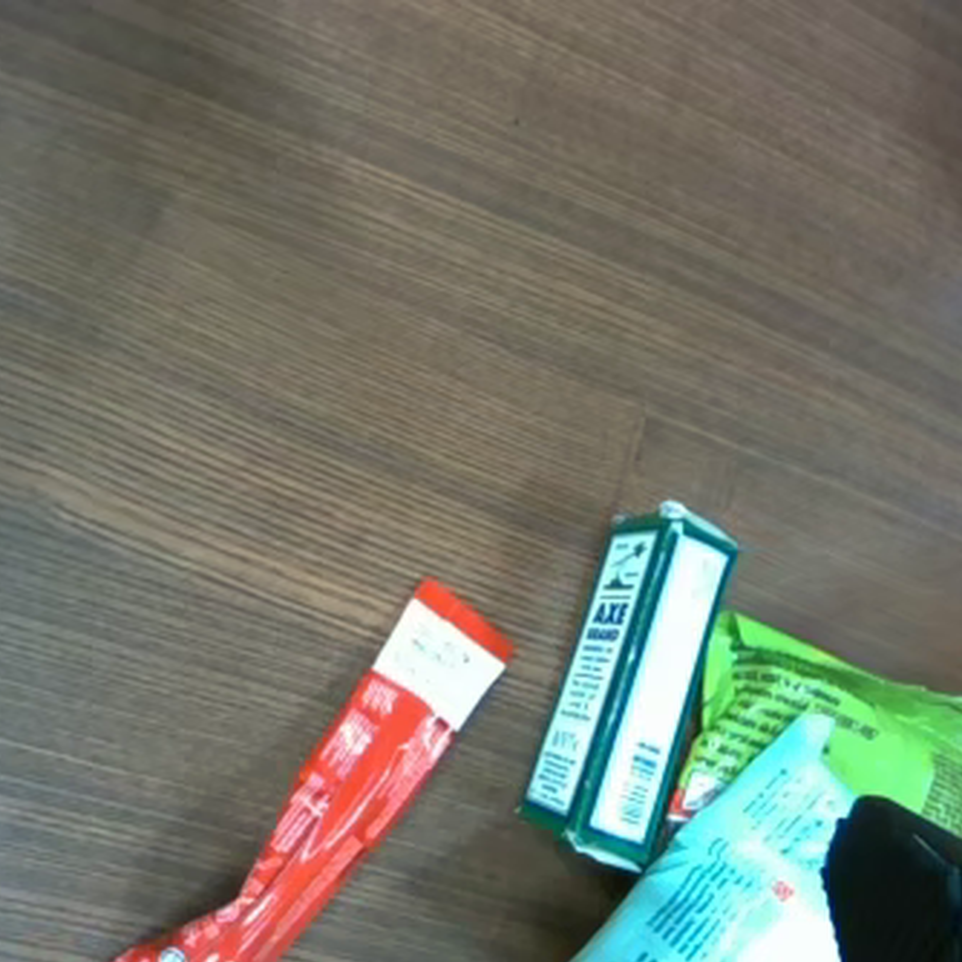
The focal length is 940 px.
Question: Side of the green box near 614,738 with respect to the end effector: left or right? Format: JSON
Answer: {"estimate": "right"}

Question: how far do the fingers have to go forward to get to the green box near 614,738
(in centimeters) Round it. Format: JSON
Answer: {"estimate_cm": 13}

